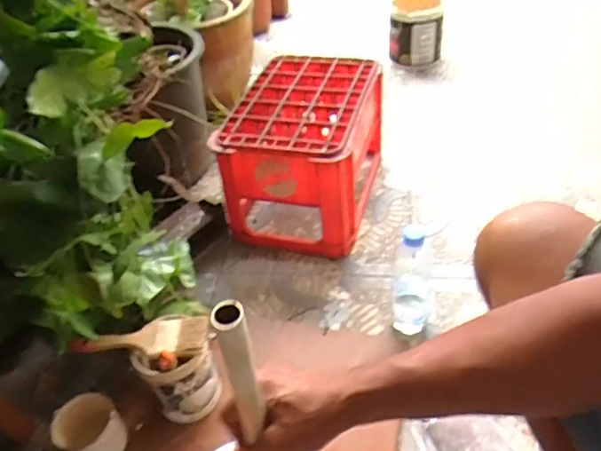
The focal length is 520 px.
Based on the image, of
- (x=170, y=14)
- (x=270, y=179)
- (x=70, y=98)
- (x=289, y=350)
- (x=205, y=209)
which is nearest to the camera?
(x=70, y=98)

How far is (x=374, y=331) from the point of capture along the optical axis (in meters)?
0.939

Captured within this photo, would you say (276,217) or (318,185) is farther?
(276,217)

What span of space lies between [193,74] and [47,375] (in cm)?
73.8

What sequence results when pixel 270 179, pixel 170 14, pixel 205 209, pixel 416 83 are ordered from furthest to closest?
pixel 416 83 → pixel 170 14 → pixel 205 209 → pixel 270 179

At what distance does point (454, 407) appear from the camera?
1.392 ft

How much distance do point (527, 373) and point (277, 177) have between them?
66.4 centimetres

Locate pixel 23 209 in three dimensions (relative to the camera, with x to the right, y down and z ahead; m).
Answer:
(-0.363, -0.020, 0.686)

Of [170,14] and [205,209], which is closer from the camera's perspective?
[205,209]

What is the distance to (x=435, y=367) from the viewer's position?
41.8cm

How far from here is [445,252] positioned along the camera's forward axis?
1.059 m

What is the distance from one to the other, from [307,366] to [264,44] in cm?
135.9

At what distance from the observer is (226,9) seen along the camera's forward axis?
139.3 centimetres

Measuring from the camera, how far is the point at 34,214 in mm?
697

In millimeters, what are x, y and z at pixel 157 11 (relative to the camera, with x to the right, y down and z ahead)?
(-398, -596, 1458)

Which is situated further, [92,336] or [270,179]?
[270,179]

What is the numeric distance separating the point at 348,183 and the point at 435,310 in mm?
286

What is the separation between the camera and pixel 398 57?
1.748 meters

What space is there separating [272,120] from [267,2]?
116.6 centimetres

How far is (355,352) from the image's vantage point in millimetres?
915

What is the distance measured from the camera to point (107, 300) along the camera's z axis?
0.758m

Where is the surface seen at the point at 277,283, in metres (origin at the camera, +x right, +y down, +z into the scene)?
(-0.047, 0.120, 1.077)

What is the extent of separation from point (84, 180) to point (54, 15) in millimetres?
242
